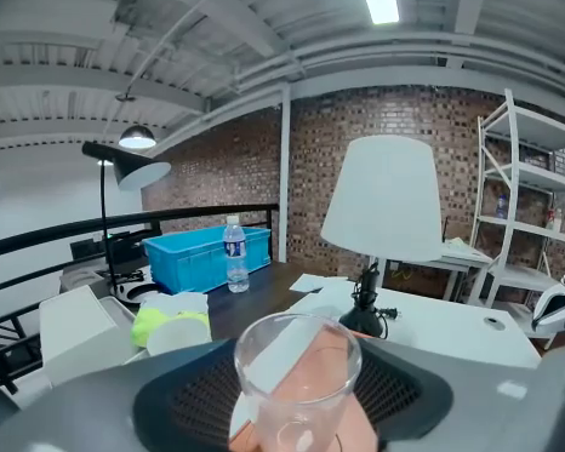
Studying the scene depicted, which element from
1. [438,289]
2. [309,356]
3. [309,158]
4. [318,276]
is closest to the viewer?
[309,356]

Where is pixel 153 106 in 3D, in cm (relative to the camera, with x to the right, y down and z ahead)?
(-253.9, -242.9, 295.5)

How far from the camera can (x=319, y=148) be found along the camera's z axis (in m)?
2.187

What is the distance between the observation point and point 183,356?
56mm

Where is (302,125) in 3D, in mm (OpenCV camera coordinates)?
(245, -1320, 2267)

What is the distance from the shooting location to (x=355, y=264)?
81.89 inches

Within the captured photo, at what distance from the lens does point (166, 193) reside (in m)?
4.249

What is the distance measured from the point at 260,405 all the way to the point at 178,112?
4.759 m

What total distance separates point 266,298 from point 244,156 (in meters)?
2.712

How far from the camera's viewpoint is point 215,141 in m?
3.141

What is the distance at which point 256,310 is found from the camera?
0.430m

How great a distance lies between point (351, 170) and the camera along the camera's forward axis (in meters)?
0.265

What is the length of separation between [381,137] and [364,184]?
7.5 centimetres

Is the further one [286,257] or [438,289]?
[286,257]

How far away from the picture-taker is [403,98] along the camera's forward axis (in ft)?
5.234

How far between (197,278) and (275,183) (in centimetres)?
219.8

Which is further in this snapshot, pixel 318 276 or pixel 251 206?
pixel 251 206

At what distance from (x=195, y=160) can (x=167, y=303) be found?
383.1cm

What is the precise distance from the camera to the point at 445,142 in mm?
1426

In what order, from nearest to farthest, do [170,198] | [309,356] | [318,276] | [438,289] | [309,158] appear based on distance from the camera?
[309,356] < [318,276] < [438,289] < [309,158] < [170,198]

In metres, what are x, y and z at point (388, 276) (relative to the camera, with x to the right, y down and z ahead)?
(1.183, 0.548, 1.793)

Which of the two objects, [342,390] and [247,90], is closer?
[342,390]

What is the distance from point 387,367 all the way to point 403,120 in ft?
7.720
